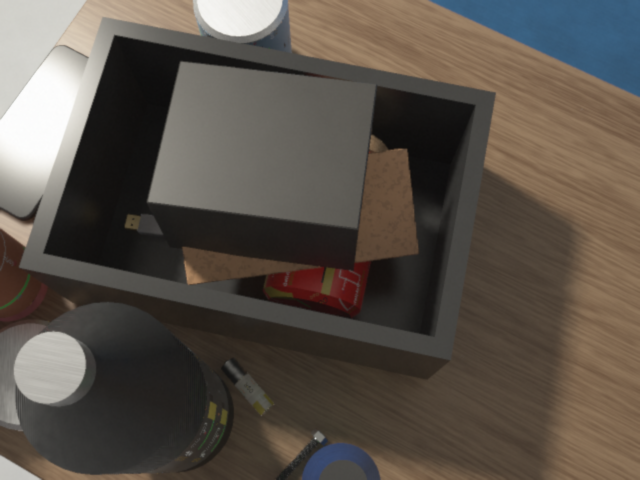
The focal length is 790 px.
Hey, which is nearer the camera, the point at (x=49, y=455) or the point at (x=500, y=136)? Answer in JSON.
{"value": "point at (x=49, y=455)"}
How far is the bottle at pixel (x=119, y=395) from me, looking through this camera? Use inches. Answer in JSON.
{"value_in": 14.3}
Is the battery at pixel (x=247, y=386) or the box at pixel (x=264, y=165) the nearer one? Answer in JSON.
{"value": "box"}
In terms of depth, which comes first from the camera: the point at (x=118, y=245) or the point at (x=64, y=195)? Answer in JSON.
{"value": "point at (x=64, y=195)"}
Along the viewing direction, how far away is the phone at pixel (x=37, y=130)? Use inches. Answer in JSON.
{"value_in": 27.1}
